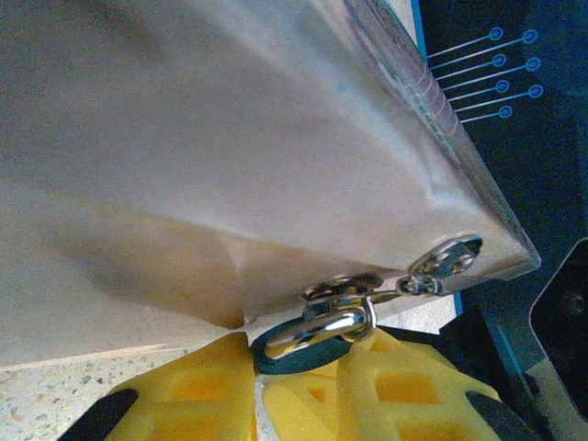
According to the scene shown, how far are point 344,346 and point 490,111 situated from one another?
0.57 m

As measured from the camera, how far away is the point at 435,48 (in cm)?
56.0

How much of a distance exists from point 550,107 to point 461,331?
0.48 meters

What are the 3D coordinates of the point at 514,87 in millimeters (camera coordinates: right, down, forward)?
(318, -190, 510)

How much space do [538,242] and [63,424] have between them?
1.992 feet

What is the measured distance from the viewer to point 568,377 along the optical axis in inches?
4.70

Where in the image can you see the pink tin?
[230, 155]

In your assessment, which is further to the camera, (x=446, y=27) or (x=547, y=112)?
(x=446, y=27)

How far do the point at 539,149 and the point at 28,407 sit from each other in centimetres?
61.1

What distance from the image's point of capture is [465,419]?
0.180 feet

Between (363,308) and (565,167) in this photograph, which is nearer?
(363,308)

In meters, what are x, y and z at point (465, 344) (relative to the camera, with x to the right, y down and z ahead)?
(0.076, 0.055, 0.157)

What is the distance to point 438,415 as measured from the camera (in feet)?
0.19

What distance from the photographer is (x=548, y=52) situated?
480 millimetres

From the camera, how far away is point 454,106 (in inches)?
22.12

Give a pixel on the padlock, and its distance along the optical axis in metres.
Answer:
[276,356], 0.070 metres

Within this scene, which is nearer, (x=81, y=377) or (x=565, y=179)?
(x=81, y=377)

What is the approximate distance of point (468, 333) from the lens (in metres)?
0.16

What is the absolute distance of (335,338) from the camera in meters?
0.07
